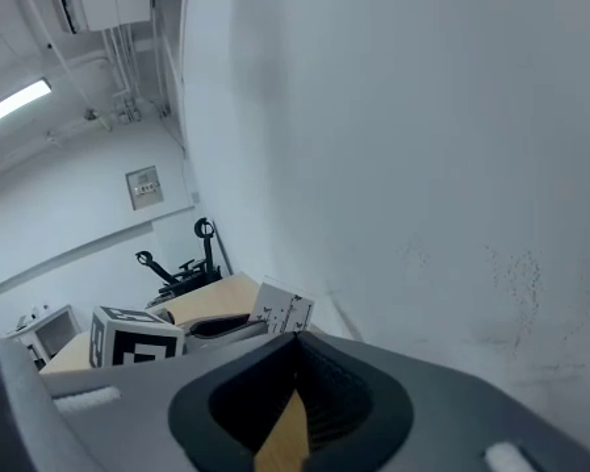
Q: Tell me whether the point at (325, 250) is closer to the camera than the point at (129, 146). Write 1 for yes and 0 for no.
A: 1
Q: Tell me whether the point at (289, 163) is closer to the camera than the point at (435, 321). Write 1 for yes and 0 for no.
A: 0
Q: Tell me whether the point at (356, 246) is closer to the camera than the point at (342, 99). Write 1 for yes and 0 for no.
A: 0
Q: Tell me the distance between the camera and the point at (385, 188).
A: 16.4 centimetres
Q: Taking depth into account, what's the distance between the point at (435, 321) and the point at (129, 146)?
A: 346.8 centimetres
